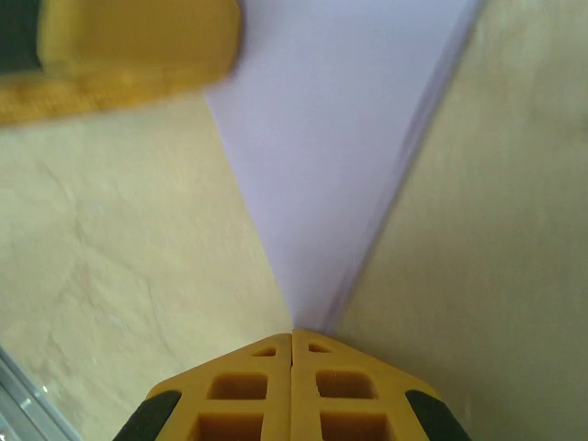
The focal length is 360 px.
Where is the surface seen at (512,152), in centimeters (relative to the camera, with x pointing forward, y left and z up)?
(5.9, -3.6, 1.1)

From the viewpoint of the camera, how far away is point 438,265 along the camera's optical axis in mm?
70

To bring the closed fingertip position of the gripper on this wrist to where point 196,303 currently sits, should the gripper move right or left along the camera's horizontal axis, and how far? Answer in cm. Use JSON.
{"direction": "left", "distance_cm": 3.1}

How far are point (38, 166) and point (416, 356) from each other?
0.17 meters

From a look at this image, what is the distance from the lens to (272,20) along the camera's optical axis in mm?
78

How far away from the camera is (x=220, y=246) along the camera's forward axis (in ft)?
0.34

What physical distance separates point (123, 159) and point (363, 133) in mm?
84

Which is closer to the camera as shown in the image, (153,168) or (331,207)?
(331,207)

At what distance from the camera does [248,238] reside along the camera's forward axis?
96mm

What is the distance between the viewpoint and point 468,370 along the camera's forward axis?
0.235ft

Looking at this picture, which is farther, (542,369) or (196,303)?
(196,303)

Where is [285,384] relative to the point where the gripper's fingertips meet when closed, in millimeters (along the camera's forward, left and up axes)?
(-28, 2, 3)

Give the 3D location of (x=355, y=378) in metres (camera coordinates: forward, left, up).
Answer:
(0.072, -0.013, -0.032)

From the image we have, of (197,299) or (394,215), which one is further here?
(197,299)

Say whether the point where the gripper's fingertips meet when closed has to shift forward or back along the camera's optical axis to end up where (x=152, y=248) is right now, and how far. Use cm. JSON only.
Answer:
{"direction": "forward", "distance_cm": 2.7}

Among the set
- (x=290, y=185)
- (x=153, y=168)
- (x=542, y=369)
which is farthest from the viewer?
(x=153, y=168)

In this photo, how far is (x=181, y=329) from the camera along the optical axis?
122mm

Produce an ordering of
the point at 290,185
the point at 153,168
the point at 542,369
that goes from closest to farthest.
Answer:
the point at 542,369 → the point at 290,185 → the point at 153,168

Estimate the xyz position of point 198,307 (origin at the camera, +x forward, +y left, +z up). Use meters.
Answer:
(0.114, 0.029, -0.028)

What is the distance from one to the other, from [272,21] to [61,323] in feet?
0.58

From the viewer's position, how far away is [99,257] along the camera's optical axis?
0.466 ft

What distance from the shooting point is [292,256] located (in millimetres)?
89

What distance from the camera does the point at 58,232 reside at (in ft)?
0.52

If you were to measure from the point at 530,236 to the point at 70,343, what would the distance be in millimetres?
198

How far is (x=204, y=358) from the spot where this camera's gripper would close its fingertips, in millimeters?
40

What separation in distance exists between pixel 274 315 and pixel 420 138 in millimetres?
58
